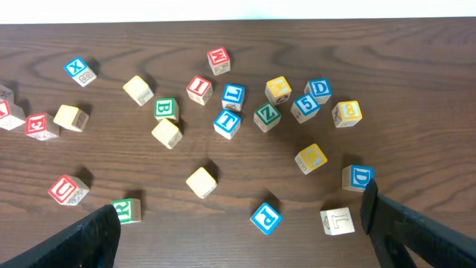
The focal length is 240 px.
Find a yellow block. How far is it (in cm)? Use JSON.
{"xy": [201, 182], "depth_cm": 32.8}
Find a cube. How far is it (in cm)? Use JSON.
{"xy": [68, 190], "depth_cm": 32.7}
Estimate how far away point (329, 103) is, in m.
0.399
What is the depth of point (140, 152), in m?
0.375
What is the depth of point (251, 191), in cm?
35.2
